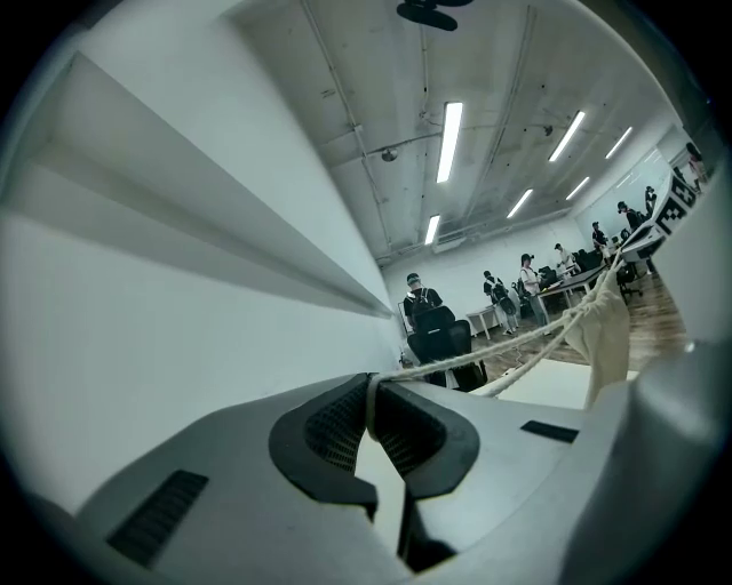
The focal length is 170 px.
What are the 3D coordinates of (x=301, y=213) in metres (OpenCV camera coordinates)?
(-0.233, -0.291, 0.584)

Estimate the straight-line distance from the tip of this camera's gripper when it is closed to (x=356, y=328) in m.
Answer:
1.290

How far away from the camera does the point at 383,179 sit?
2.484 metres

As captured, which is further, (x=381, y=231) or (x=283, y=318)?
(x=381, y=231)

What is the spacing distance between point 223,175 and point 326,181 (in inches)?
53.90

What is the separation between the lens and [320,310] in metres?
0.880

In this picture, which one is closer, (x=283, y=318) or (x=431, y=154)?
(x=283, y=318)

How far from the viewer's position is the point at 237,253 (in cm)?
43.4

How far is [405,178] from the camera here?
2.563 m

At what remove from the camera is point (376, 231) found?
147.96 inches

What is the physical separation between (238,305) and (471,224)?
584.5 cm

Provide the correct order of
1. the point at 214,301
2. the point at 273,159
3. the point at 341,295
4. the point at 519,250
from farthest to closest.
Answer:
the point at 519,250 → the point at 341,295 → the point at 273,159 → the point at 214,301

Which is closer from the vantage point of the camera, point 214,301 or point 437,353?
point 214,301

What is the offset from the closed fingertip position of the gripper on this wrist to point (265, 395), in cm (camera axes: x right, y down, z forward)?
(-26.4, 21.9, 26.3)

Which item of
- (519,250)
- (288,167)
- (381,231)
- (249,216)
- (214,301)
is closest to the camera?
(214,301)

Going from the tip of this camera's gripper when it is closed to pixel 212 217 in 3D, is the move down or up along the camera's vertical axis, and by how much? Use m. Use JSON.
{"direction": "up", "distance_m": 0.240}

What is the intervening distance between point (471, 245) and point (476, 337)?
2.919 m

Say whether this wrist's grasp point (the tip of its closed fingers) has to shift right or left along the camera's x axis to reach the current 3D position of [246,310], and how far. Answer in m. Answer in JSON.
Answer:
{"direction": "left", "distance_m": 0.333}

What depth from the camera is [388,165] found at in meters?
2.209

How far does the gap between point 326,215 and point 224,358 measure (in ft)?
2.955

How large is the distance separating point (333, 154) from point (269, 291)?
1.948 metres

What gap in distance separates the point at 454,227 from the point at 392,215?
7.709ft

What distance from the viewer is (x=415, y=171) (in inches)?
97.03

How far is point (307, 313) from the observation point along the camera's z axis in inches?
28.93

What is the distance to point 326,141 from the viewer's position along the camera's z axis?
1.477 metres

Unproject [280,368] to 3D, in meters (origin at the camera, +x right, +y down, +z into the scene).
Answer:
(-0.253, 0.233, 0.467)

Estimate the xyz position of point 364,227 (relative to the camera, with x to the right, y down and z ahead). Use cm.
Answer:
(-0.3, -134.1, 348.4)
